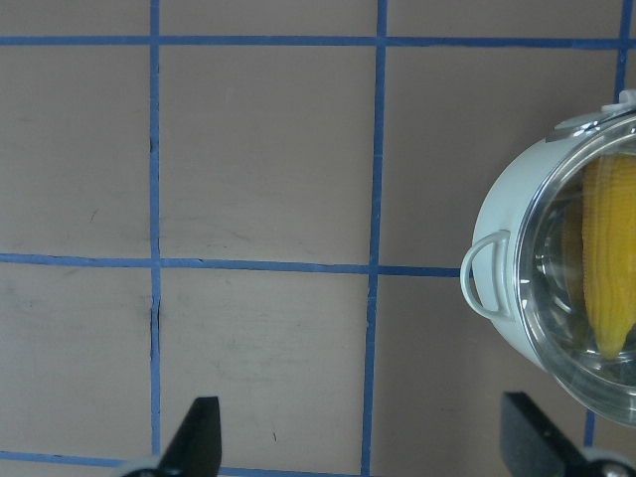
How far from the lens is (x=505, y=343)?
491mm

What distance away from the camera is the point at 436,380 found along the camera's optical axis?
19.63 inches

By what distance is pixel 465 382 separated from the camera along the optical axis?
49.7cm

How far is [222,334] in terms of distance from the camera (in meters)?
0.510

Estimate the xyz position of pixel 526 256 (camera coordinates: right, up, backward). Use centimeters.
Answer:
(15.6, -1.5, -35.2)

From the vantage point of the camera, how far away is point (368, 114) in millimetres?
480

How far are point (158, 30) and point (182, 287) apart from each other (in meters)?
0.277

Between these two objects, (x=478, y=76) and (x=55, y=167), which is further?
(x=55, y=167)

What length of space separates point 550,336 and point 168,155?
406mm

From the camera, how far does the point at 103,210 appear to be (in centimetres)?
50.6

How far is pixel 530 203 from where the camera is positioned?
349mm

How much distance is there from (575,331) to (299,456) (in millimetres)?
318

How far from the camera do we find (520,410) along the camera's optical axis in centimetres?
13.1

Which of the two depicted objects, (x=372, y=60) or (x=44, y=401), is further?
(x=44, y=401)

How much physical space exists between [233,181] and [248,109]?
78mm

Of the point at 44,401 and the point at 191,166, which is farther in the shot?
the point at 44,401

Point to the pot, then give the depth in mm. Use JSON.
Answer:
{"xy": [501, 209], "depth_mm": 397}

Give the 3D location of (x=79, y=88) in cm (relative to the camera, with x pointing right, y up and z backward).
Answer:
(-26.3, 16.1, -49.6)
